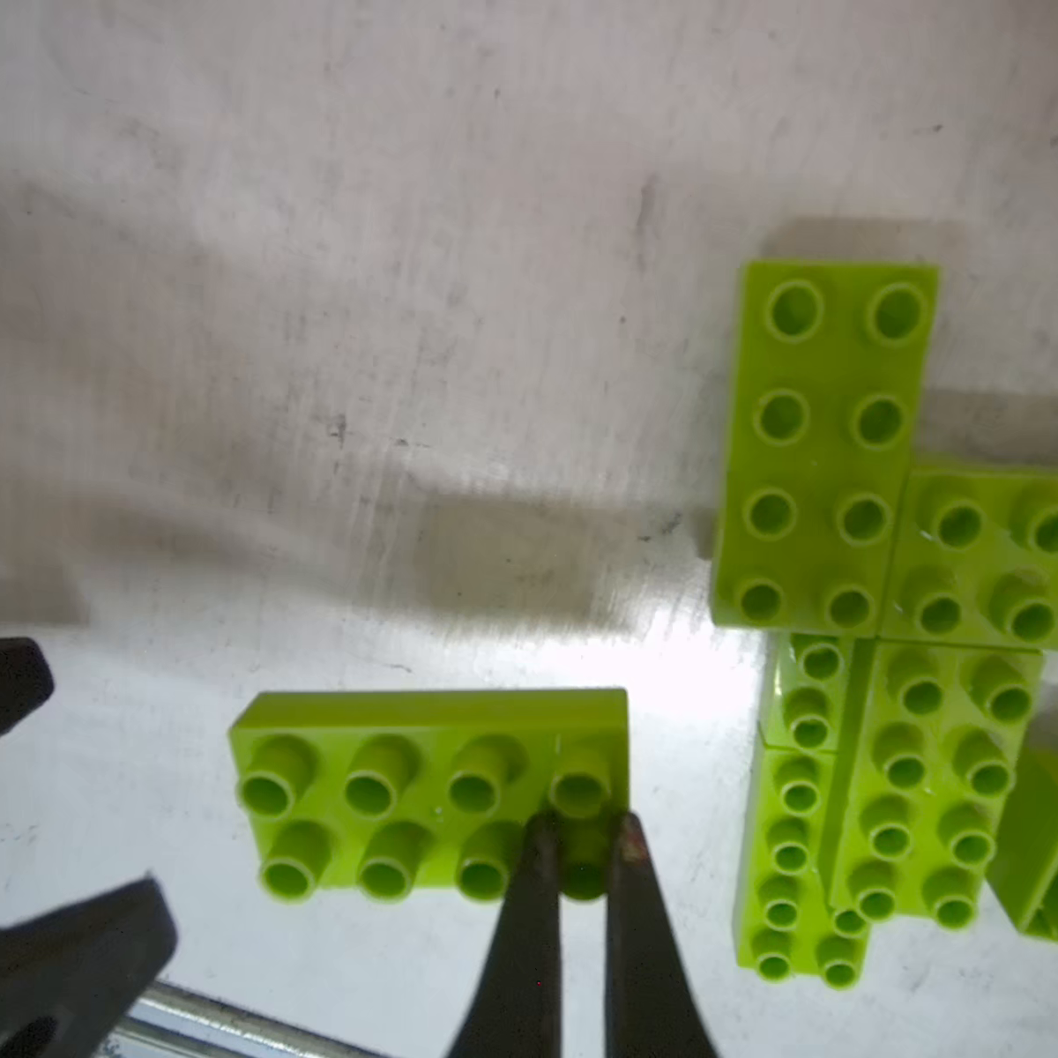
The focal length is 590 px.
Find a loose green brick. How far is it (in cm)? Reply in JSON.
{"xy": [428, 798], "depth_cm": 10.4}
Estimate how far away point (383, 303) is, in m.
0.126
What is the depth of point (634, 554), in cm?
13.7
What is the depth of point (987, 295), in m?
0.118
